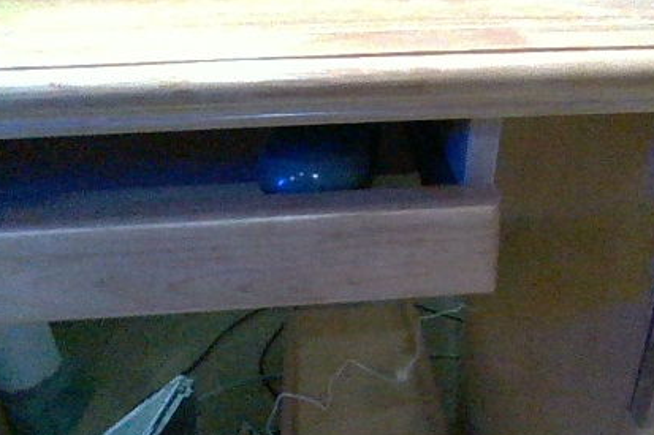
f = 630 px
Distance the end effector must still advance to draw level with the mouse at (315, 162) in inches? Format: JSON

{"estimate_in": 7.5}

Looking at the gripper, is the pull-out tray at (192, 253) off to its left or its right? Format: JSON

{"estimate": "left"}

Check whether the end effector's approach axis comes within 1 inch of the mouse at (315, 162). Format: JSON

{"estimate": false}

